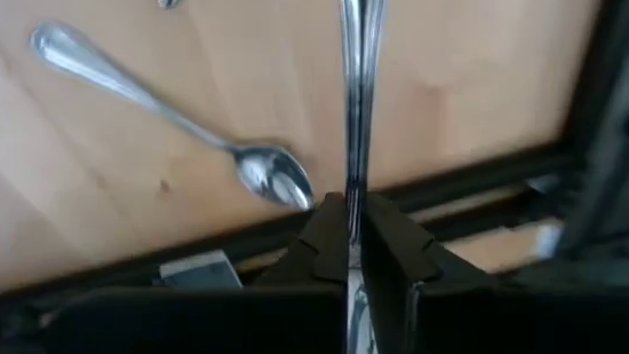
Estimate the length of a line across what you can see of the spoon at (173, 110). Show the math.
Real size ≈ 18.0 cm
Edges: (38, 25), (311, 197)
Size in pixels = √((311 − 38)² + (197 − 25)²) = 323 px
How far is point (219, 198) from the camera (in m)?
0.267
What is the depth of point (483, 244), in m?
0.356
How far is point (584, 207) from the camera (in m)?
0.336
